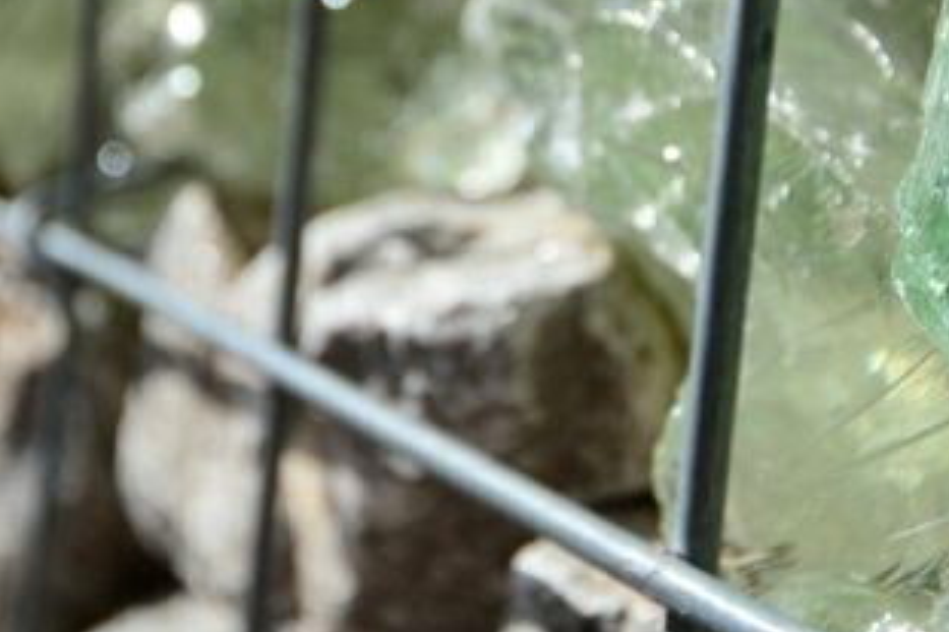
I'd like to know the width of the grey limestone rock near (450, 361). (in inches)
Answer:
About 3.0 inches.
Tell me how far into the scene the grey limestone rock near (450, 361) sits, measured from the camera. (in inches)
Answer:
About 15.4 inches.
